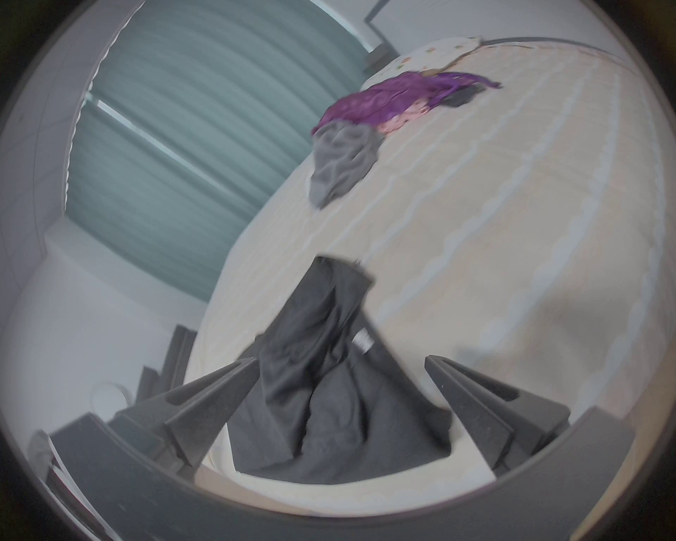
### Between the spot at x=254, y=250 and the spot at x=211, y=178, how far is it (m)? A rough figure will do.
roughly 1.2 m

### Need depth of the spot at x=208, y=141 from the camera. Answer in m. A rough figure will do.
Roughly 1.1 m.

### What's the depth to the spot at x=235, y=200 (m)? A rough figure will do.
I'd estimate 1.5 m.

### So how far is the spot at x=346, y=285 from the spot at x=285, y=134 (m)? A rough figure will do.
roughly 1.6 m

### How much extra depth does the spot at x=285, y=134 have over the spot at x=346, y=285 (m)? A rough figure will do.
Approximately 1.0 m.

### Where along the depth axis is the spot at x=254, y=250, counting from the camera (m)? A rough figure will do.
I'd say 0.7 m.

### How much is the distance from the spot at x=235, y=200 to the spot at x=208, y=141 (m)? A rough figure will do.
I'd say 0.6 m.

